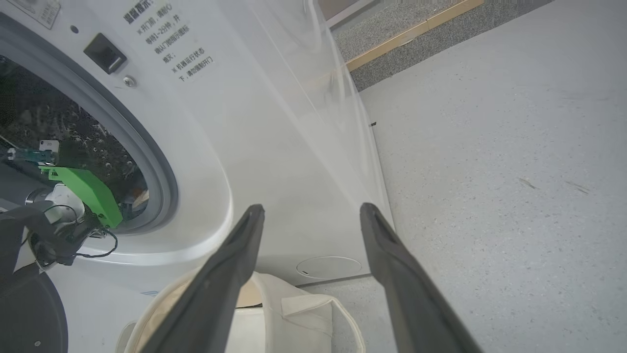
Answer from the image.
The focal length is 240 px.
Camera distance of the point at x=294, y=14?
27.8 cm
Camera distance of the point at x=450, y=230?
44.1 cm
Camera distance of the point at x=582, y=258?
33.0 cm
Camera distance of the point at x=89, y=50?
16.2 cm
